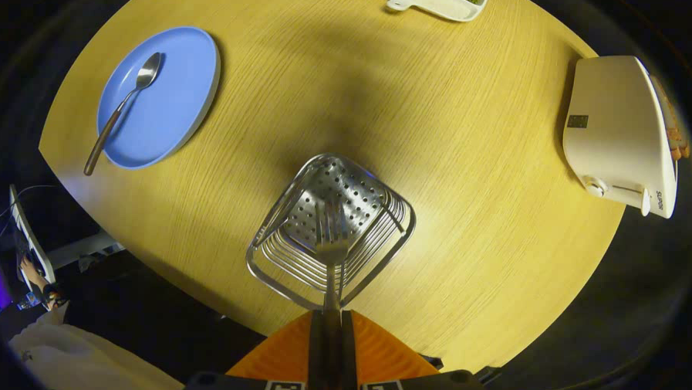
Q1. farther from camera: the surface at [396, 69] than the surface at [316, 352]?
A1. yes

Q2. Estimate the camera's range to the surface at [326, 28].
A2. around 221 millimetres

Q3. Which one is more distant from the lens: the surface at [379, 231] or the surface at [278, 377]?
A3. the surface at [379, 231]

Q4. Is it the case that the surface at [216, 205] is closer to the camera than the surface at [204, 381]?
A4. no

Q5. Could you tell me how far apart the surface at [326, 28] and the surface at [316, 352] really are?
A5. around 317 millimetres

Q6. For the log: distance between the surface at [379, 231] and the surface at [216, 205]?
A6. around 171 millimetres

